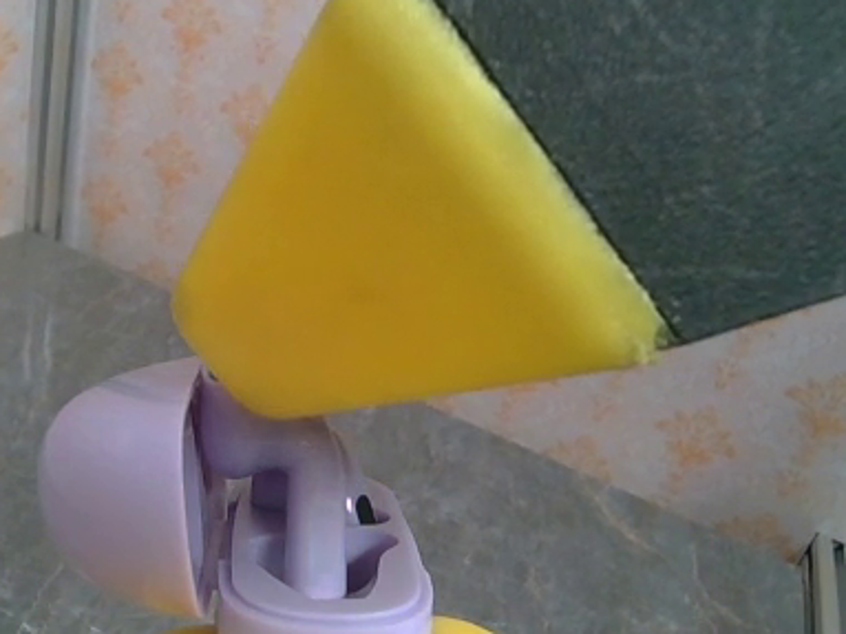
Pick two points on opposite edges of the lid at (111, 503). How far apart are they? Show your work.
True size ≈ 1.7 cm
Edges: (46, 516), (222, 482)
Size in the image = √((222 − 46)² + (516 − 482)²) = 179 px
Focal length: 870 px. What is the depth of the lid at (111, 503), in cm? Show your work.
Distance from the camera = focal length × true size / size in the image = 870 × 1.7 / 179 = 8.3 cm
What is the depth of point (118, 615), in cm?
43.5
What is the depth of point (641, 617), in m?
0.518
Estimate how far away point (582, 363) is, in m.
0.063
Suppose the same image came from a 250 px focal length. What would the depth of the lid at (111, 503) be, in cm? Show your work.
Distance from the camera = focal length × true size / size in the image = 250 × 1.7 / 179 = 2.4 cm
